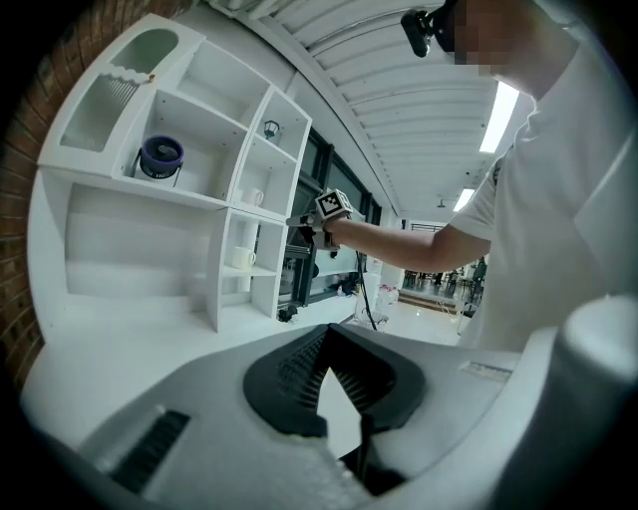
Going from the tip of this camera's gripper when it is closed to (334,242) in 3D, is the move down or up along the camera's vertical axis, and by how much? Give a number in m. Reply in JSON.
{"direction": "up", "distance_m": 0.083}

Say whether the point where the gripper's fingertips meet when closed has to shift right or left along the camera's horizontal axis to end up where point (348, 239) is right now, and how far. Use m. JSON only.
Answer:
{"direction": "right", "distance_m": 0.062}

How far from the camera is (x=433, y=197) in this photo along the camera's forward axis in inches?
123.22

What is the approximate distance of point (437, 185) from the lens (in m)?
2.58

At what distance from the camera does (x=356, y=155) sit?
6.827ft

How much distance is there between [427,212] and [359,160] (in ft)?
10.84

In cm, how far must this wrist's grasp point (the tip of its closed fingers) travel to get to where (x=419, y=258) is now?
30.2

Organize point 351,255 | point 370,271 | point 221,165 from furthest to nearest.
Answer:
point 351,255 > point 370,271 > point 221,165

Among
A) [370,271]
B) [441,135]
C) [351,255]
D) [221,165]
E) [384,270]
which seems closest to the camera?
[221,165]

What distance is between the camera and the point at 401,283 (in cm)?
400.7

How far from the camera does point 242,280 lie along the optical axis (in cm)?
86.5

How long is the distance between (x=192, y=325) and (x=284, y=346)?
2.313ft

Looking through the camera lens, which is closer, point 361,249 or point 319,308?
point 361,249

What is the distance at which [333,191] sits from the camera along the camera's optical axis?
38.0 centimetres

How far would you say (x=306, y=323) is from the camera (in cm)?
150.2

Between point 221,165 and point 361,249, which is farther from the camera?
point 221,165

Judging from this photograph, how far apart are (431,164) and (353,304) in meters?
2.80

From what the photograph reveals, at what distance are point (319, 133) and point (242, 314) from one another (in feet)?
7.14

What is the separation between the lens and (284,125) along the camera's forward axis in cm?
74.2

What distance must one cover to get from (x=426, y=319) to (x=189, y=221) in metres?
3.83

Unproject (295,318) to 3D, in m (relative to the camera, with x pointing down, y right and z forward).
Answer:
(0.703, -0.278, 1.526)

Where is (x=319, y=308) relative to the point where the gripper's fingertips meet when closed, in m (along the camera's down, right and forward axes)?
(0.691, -0.034, 1.835)

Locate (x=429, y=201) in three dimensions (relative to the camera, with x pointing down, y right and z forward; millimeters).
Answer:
(-1372, 2873, 3403)

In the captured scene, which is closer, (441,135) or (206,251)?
(206,251)

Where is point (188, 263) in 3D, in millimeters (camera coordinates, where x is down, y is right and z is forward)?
(52, -656, 603)

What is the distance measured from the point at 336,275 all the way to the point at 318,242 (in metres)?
2.42

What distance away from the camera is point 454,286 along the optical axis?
4355 mm
